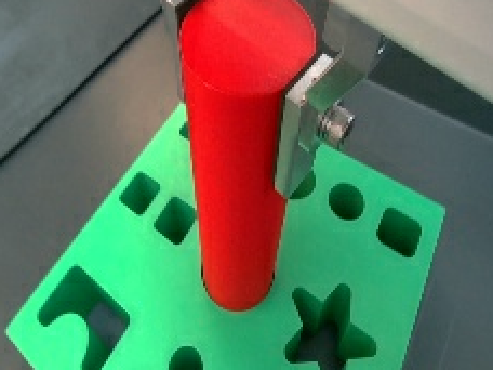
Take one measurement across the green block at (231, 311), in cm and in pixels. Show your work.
Physical size ≈ 24.2 cm
Edges: (57, 262), (402, 361)
Size in pixels = √((402 − 57)² + (361 − 262)²) = 359 px
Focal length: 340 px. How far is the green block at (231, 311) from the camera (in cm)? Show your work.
Distance = focal length × physical size / size in pixels = 340 × 24.2 / 359 = 22.9 cm
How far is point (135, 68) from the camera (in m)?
0.436
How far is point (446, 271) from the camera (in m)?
0.275
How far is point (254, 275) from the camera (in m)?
0.193
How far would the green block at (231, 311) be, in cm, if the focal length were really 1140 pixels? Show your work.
Distance = focal length × physical size / size in pixels = 1140 × 24.2 / 359 = 76.8 cm
